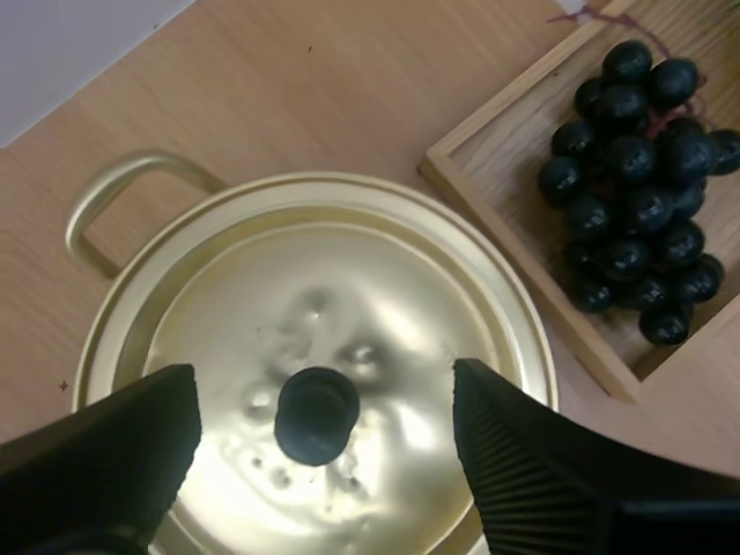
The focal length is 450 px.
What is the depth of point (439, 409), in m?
0.164
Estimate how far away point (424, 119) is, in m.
0.245
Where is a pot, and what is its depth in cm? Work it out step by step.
Location: (428, 312)
Edges: (82, 353), (549, 353)
Size in the image = 549 − 82 = 467 px
Physical size ≈ 16.8 cm
Depth = focal length × physical size / size in the image = 450 × 16.8 / 467 = 16.2 cm
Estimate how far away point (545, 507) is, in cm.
6.8
